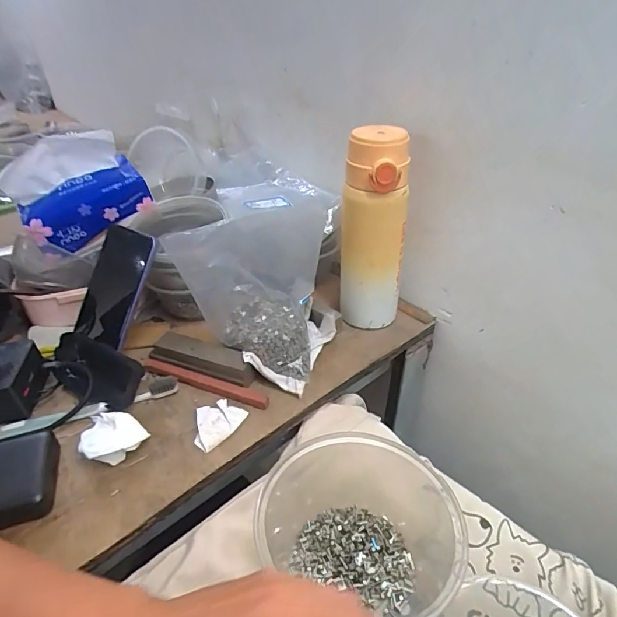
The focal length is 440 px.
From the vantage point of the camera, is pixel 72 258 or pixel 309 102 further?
pixel 309 102

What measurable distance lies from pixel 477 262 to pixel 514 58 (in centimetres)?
19.8

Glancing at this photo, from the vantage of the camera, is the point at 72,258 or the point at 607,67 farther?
the point at 72,258

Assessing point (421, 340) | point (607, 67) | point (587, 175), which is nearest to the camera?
point (607, 67)

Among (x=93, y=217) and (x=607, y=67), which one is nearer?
(x=607, y=67)

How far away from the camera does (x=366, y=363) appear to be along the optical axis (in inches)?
19.36

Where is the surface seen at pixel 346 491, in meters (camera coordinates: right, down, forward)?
(0.034, 0.165, 0.393)

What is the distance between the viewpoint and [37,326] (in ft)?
1.703

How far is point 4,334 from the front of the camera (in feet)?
1.740

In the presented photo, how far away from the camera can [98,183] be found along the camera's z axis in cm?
52.0

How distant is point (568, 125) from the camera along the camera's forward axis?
0.353 meters

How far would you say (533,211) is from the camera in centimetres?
40.5

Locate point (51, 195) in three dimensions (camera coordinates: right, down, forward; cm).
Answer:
(-30.2, -13.3, 51.3)

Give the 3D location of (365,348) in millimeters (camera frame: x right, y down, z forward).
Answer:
(67, 47, 510)

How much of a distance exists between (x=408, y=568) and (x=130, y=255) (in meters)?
0.434

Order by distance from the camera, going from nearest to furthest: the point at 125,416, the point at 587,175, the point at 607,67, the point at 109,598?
the point at 109,598 < the point at 607,67 < the point at 587,175 < the point at 125,416

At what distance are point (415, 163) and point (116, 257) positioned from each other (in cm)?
36.8

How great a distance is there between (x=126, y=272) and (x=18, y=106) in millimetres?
1612

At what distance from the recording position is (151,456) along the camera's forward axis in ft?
1.311

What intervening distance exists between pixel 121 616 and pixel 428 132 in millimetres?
455

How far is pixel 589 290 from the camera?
1.311 feet

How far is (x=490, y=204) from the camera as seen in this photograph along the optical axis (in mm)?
439
